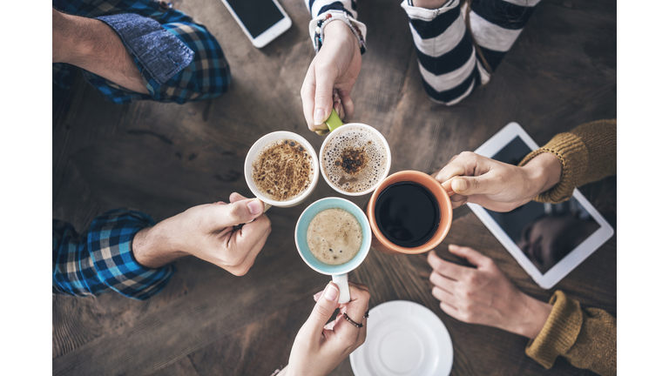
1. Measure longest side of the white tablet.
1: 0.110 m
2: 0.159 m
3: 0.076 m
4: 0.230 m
4
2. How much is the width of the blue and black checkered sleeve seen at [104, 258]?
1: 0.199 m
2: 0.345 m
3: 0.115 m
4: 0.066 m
3
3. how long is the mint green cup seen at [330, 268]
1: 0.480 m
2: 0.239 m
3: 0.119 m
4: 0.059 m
3
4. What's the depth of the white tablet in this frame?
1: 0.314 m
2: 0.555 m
2
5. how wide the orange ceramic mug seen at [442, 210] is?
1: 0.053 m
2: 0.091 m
2
